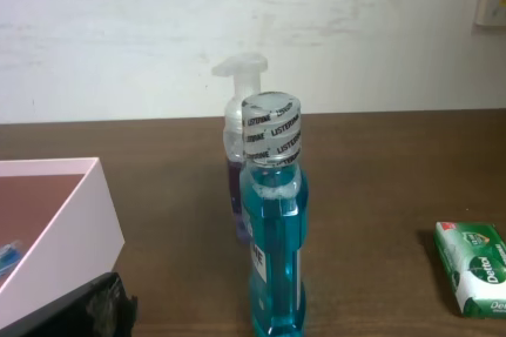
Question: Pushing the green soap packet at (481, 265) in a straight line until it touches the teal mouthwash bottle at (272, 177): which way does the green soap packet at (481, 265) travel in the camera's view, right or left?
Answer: left

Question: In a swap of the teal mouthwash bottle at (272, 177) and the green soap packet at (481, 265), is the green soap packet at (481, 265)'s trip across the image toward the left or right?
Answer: left

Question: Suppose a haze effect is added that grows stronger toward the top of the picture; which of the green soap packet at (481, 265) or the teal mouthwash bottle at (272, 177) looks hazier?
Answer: the teal mouthwash bottle

